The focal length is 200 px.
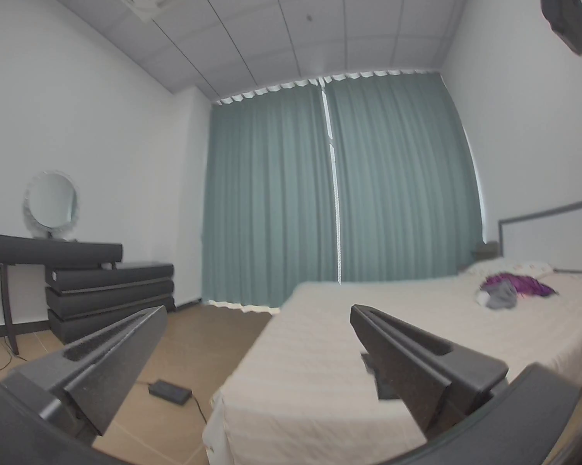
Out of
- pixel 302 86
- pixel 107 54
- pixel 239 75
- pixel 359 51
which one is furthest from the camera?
pixel 302 86

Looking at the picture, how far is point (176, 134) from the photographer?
6.616ft

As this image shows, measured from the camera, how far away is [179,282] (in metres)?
1.97

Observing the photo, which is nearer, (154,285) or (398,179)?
(154,285)

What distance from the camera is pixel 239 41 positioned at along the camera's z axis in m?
1.50

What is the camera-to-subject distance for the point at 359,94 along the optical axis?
6.884 feet

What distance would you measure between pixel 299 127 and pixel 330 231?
128.8 cm

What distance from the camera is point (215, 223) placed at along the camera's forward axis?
234.5cm

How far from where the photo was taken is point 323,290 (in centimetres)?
151.9

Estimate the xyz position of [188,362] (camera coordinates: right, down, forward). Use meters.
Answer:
(-0.605, 0.833, 1.026)

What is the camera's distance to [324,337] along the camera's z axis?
0.71m

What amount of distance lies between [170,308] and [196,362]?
100.3cm

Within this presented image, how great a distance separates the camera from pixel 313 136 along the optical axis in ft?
7.15

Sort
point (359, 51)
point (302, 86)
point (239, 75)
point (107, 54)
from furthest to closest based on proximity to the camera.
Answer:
point (302, 86) → point (239, 75) → point (359, 51) → point (107, 54)

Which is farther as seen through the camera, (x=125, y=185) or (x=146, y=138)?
(x=146, y=138)

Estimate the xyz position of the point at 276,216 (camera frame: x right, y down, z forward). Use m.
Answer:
(-0.161, -0.173, 2.213)

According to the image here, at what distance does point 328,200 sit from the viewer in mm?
2107

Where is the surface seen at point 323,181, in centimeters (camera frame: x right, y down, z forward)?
(36.2, -54.6, 212.5)

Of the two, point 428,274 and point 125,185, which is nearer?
point 125,185

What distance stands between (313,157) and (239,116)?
1.23m

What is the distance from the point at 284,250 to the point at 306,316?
1.26 metres

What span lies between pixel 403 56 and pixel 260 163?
88.84 inches

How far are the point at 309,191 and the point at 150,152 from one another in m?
1.90
